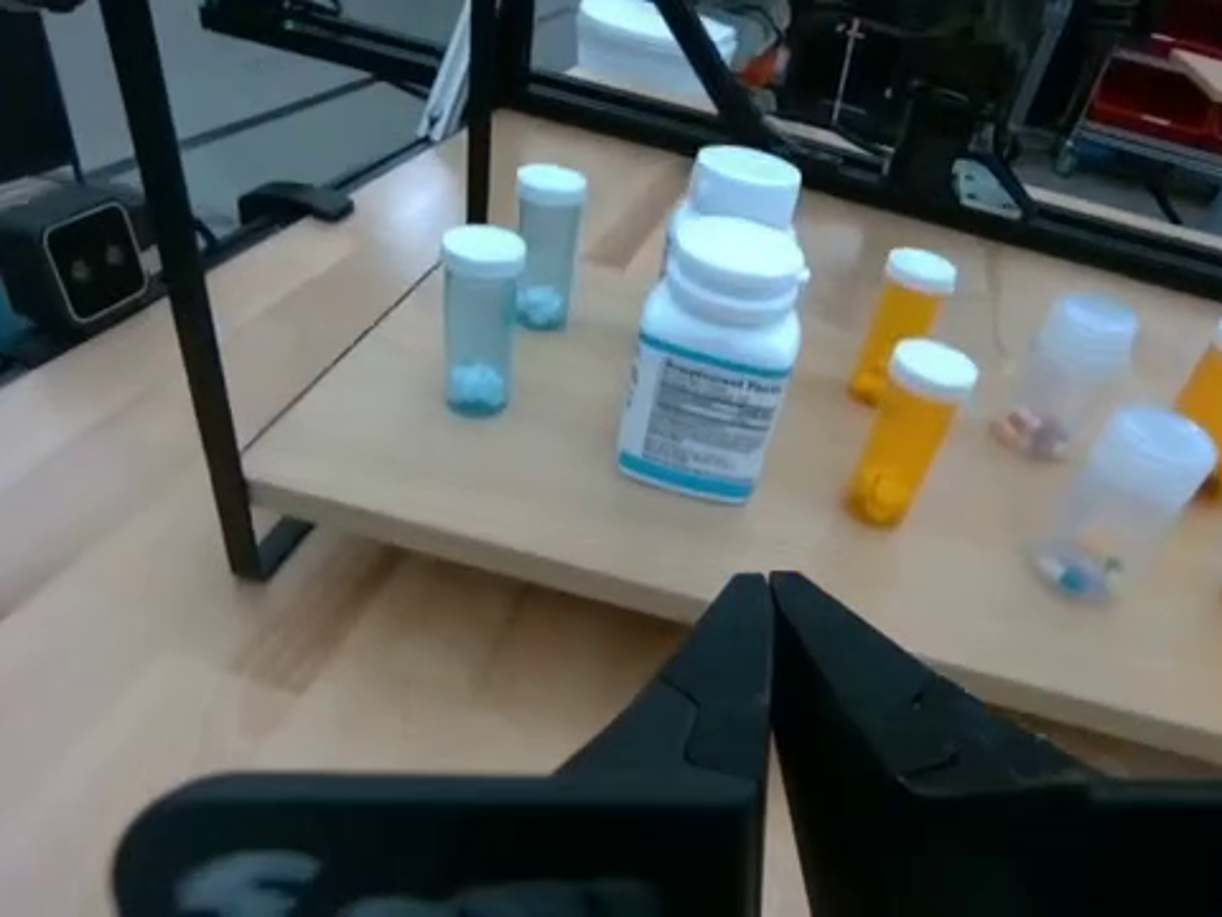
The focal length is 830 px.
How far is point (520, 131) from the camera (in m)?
0.67
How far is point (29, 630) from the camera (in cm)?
24.5
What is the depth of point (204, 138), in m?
2.61
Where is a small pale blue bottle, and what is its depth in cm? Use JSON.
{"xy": [484, 250], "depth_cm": 25.7}
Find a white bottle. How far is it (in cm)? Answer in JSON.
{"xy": [716, 355], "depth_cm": 24.0}
